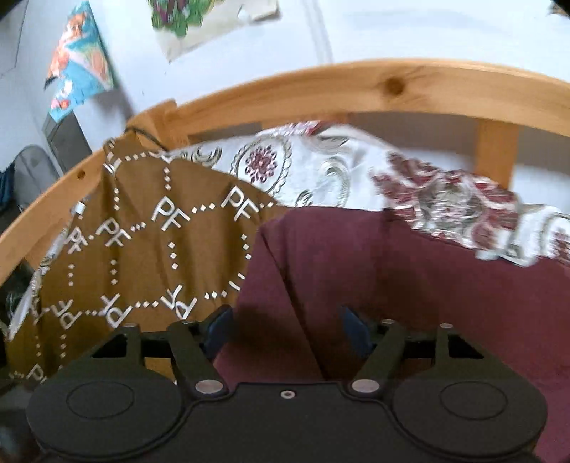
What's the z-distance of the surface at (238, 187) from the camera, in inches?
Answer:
9.6 in
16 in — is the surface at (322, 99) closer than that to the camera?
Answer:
yep
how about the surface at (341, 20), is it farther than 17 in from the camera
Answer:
nope
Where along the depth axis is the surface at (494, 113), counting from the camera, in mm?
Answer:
169 mm
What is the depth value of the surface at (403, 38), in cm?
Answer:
21.2 cm
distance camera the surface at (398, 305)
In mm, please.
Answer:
177 mm
